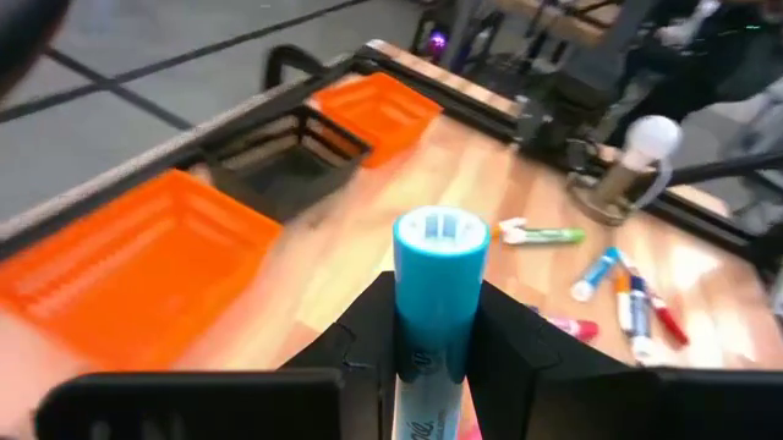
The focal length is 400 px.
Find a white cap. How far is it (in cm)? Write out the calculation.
Pixel: (653, 136)
Edges: (636, 121), (659, 159)
Size in pixels = sqrt((659 - 636)^2 + (159 - 121)^2) = 44 px
Real size: about 5.9 cm
Depth = focal length * real size / size in pixels = 400 * 5.9 / 44 = 53.6 cm
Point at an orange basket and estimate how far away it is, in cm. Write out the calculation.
Pixel: (126, 282)
Edges: (74, 350), (189, 176)
Size in pixels = sqrt((189 - 74)^2 + (350 - 176)^2) = 209 px
Real size: about 15.1 cm
Depth = focal length * real size / size in pixels = 400 * 15.1 / 209 = 28.9 cm
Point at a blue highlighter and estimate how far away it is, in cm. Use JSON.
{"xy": [442, 234], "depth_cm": 7.7}
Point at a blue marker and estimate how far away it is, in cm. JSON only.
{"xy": [585, 286], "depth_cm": 45.3}
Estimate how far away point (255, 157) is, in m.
0.448
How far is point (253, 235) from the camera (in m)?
0.333
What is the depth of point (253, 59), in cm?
243.0
